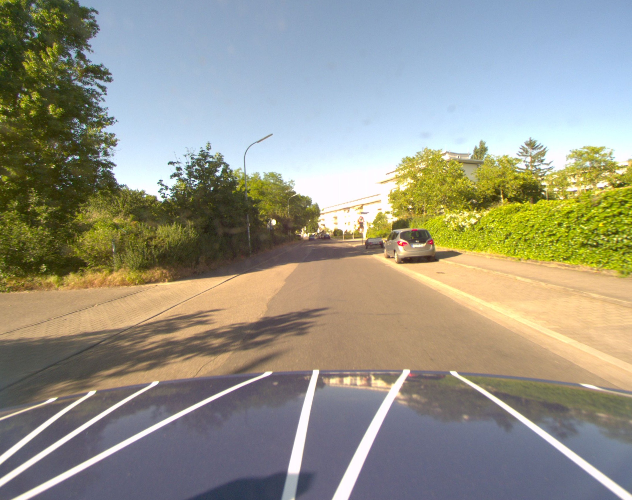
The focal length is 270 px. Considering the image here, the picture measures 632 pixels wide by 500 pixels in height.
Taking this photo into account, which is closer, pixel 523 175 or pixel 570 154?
pixel 523 175

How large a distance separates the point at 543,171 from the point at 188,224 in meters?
73.0

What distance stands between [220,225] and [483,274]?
45.3 ft

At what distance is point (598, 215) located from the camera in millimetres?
6564

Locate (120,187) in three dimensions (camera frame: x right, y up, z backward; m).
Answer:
(-12.22, 3.87, -16.46)

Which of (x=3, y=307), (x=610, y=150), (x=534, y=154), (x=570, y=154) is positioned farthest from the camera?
(x=534, y=154)

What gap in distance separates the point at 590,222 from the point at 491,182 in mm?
46349

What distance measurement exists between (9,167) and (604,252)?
1898 cm

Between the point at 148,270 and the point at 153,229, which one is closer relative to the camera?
the point at 148,270

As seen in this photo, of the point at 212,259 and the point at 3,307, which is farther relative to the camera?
the point at 212,259

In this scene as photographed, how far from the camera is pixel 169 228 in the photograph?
503 inches

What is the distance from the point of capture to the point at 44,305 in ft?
24.4

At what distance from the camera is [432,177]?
38149 millimetres

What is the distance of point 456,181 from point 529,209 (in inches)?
1140

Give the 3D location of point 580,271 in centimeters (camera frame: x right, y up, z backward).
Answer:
(718, -58, -731)

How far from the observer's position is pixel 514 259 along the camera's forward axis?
9.90m

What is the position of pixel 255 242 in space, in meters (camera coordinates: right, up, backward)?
(-5.01, 0.60, -21.75)

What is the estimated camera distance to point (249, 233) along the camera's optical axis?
2002 cm

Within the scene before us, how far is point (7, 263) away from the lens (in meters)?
9.21

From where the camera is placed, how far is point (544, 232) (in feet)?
28.4

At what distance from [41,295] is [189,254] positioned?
4691 millimetres

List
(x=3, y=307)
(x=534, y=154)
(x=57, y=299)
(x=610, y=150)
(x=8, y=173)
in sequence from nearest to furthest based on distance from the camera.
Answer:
(x=3, y=307), (x=57, y=299), (x=8, y=173), (x=610, y=150), (x=534, y=154)

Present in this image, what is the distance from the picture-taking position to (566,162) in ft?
157
